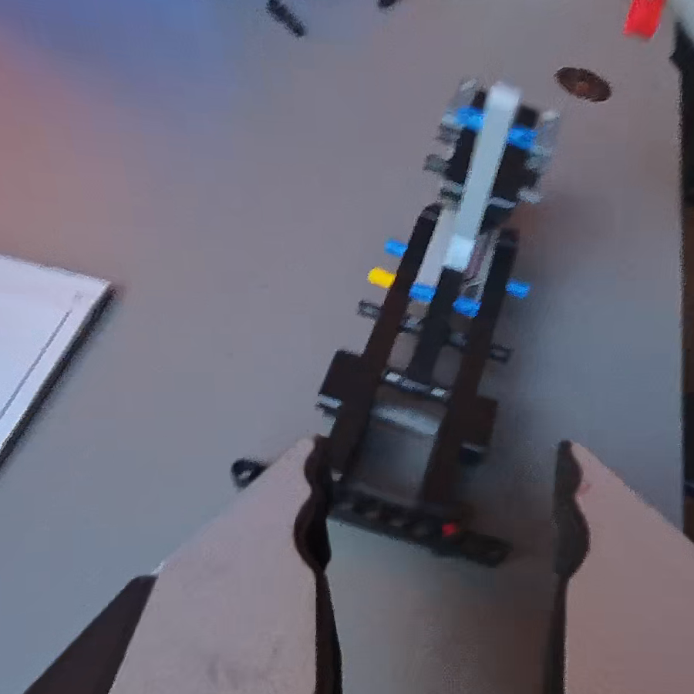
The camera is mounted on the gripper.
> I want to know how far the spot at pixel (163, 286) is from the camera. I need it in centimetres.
26.1 centimetres
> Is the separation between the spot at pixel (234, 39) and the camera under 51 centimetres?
Yes
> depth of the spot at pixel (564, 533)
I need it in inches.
3.9 inches
